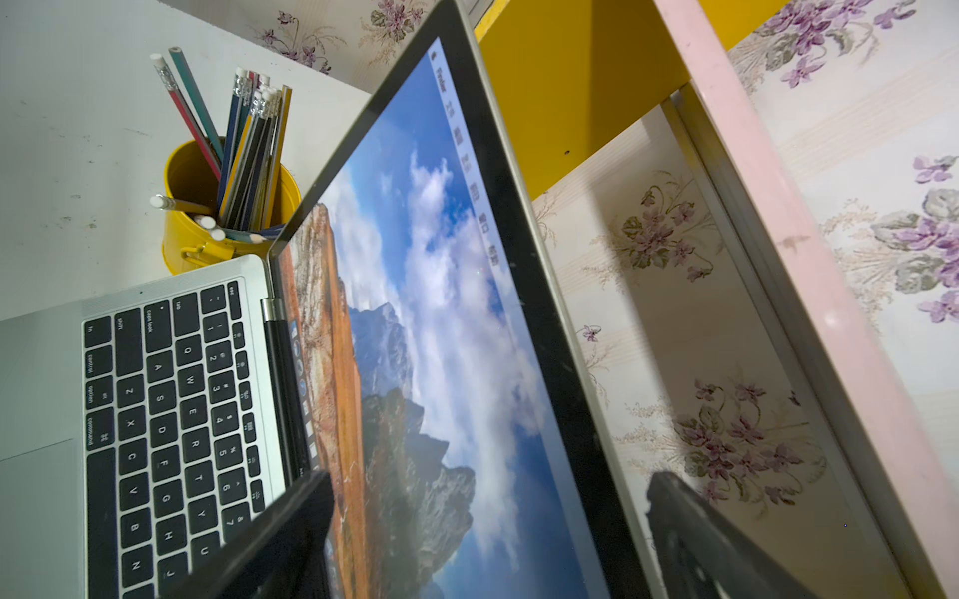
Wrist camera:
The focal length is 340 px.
With 20mm more along my pointing direction, would I still be short of the laptop lid?
Yes.
How far do the fingertips need to slide left or right to match up with the laptop lid?
Roughly 12mm left.
